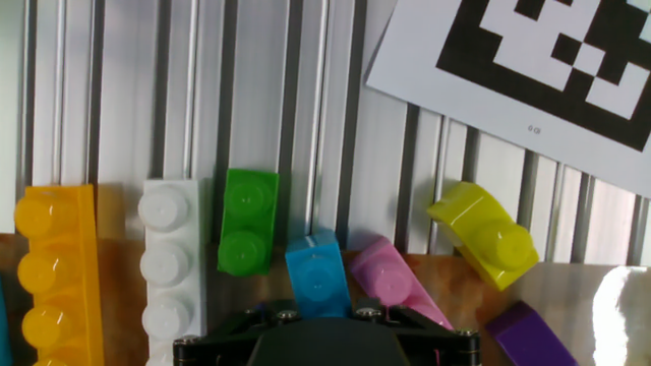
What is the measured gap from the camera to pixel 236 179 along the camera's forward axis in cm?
27.0

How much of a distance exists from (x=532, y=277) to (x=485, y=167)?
0.08 m

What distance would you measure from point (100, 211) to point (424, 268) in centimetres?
21.3

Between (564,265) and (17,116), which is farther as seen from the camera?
(564,265)

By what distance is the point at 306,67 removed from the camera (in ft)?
0.96

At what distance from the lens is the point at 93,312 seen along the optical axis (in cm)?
28.7

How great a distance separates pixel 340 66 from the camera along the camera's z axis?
29.3 cm

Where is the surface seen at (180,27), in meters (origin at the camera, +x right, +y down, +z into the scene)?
(-0.092, -0.100, 0.286)

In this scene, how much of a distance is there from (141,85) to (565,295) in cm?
31.1

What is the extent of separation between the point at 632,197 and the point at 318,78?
8.87 inches

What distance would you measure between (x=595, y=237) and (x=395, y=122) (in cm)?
15.8

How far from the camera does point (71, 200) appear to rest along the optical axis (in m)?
0.27

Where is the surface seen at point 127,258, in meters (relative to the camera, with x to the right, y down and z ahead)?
(-0.129, 0.044, 0.296)

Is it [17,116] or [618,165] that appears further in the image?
[618,165]

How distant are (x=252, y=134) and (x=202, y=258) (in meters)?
0.08

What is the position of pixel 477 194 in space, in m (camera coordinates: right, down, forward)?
(0.089, 0.003, 0.276)

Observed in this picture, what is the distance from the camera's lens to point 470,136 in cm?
30.4

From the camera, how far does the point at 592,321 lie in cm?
31.8

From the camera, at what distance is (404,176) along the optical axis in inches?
11.96

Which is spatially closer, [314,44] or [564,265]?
[314,44]

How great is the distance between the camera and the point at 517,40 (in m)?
0.29
